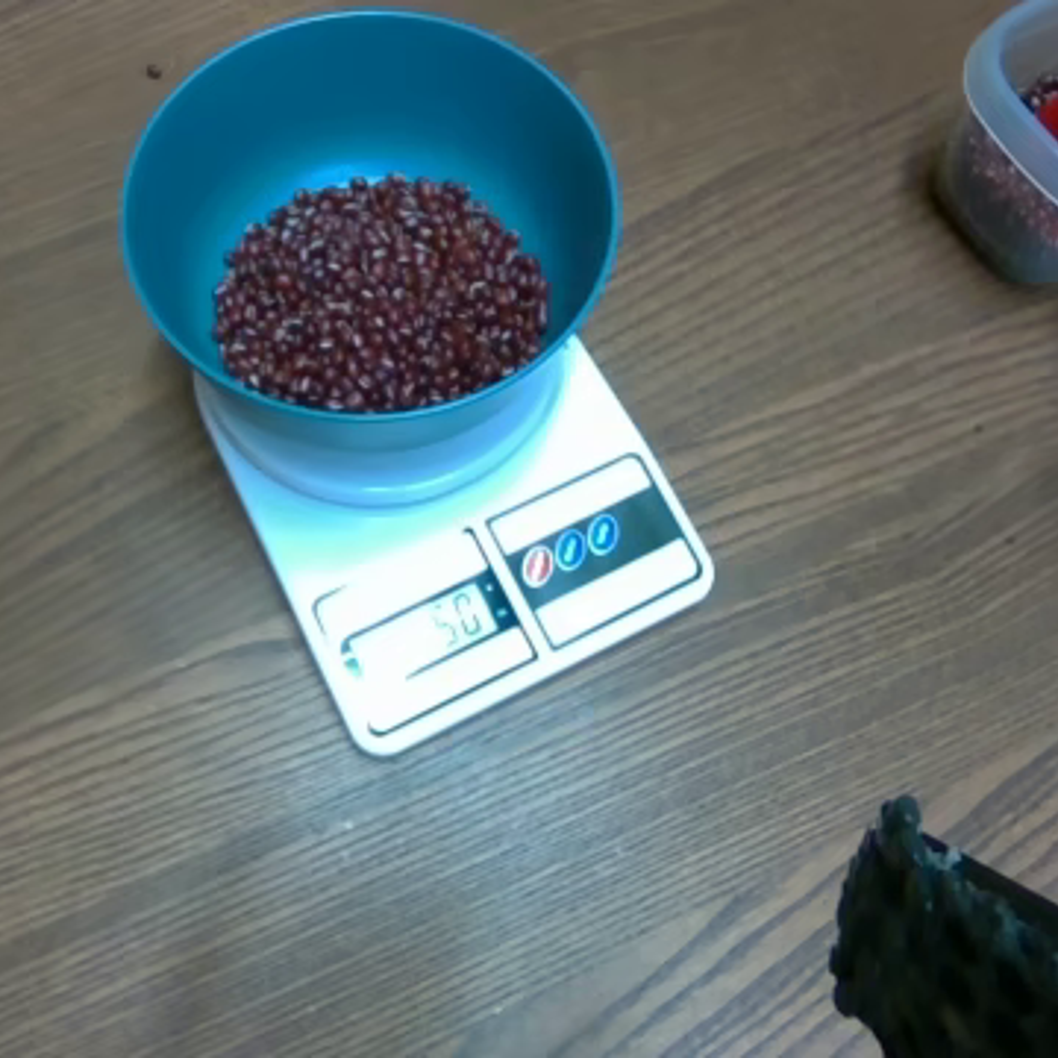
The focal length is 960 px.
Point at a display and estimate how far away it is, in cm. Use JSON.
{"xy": [448, 621], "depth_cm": 35.6}
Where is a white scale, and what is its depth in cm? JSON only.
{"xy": [486, 553], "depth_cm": 36.3}
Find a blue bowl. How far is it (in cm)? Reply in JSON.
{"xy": [362, 92], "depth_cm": 37.1}
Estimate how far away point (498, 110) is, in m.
0.361
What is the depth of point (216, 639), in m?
0.372
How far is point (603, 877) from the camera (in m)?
0.341
